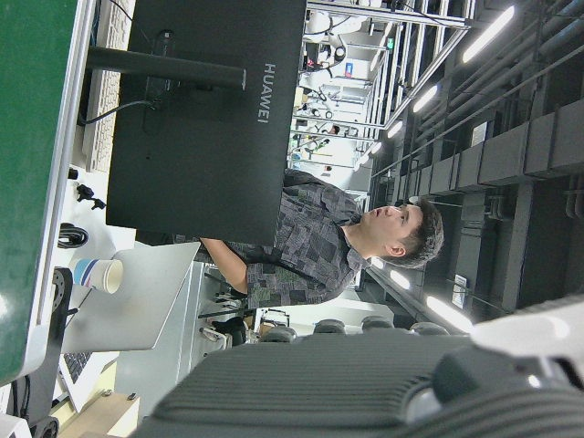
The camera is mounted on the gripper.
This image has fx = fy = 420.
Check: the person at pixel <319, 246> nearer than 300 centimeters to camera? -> Yes.
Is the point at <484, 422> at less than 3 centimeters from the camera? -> No.
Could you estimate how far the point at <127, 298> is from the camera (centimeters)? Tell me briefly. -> Depth: 86.8 centimeters.
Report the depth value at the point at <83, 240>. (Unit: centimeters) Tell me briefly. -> Estimated at 78.5 centimeters.
